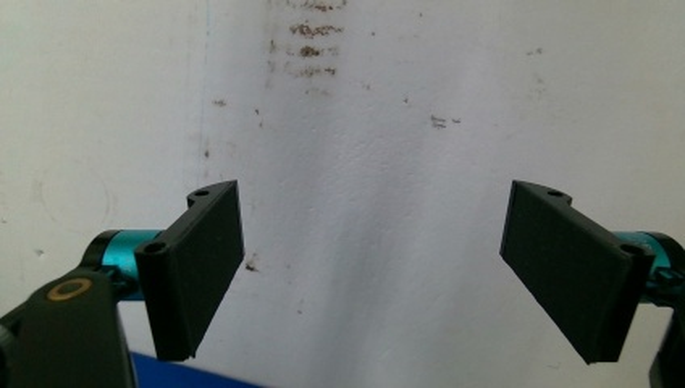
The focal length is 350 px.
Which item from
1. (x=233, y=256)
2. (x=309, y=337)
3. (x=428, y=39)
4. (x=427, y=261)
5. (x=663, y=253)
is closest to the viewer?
(x=663, y=253)

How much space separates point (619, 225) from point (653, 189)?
24 mm

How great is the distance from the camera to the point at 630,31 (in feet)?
0.564

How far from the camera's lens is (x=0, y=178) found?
0.772 feet

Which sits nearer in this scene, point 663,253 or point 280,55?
point 663,253

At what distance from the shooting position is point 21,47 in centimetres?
21.4

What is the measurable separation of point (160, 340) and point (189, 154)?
0.161 m

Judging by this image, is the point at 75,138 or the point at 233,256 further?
the point at 75,138

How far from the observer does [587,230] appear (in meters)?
0.076

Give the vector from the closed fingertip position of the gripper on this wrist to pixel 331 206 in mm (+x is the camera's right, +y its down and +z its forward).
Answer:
(-16, 0, 96)

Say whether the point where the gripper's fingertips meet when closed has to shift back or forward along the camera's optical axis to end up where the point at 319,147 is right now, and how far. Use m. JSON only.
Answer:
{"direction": "forward", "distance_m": 0.089}

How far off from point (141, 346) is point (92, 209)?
0.338ft

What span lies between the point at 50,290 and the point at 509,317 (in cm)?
22.1

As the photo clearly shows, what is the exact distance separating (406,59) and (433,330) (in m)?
0.162

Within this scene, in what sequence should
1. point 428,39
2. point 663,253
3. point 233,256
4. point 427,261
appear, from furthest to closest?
point 427,261
point 428,39
point 233,256
point 663,253

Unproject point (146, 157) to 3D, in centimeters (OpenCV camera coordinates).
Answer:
(-12.3, -2.3, 21.8)

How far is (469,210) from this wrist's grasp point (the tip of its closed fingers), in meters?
0.107

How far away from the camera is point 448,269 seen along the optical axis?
0.209 metres

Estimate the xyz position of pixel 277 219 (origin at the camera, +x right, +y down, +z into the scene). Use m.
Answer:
(-0.040, 0.015, 0.215)

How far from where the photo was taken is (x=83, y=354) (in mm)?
51

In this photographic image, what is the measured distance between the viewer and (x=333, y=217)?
0.211 meters

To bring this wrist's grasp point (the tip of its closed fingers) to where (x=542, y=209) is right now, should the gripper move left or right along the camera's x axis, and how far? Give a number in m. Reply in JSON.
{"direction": "right", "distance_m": 0.043}

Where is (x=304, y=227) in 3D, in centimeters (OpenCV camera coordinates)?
(-2.3, 2.0, 21.4)

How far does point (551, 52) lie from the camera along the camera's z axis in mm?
178

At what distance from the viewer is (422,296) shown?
0.215 meters

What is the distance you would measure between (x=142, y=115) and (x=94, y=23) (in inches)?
2.30
